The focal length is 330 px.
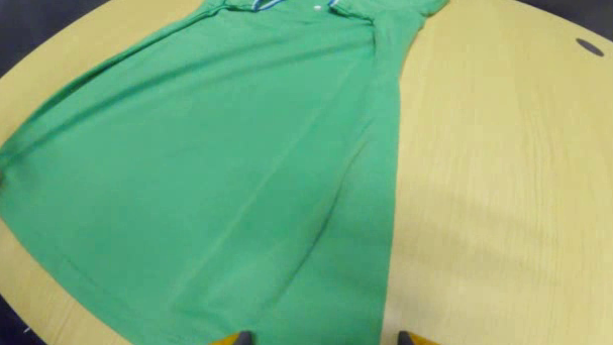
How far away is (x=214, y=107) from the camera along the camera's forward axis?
0.238m

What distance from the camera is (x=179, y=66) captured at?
278 mm

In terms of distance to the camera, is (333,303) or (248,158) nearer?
(333,303)

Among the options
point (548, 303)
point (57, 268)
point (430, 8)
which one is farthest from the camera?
point (430, 8)

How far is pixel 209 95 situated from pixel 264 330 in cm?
20.1

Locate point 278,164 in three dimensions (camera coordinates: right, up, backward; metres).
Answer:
(-0.017, 0.005, -0.199)

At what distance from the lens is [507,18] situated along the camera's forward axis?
375 mm

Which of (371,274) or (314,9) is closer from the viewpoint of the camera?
(371,274)

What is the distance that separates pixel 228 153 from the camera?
0.206m

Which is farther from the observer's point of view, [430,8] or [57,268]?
[430,8]

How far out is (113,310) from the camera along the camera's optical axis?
141 mm

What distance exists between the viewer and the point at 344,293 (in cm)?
14.6

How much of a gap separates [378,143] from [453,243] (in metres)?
0.087

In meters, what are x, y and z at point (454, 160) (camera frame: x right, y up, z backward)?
(0.097, 0.010, -0.197)

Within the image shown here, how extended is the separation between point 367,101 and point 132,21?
424 millimetres

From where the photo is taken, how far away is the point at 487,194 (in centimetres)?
17.9

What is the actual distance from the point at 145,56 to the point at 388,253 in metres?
0.327

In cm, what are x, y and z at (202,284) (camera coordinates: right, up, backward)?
(-5.4, -6.4, -15.1)

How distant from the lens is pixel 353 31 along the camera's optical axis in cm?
30.9

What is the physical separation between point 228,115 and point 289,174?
0.255ft

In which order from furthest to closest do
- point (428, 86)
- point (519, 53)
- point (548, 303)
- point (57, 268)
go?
point (519, 53) > point (428, 86) > point (57, 268) > point (548, 303)

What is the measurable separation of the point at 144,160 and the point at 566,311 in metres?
0.293

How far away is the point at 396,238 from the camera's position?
0.164 meters
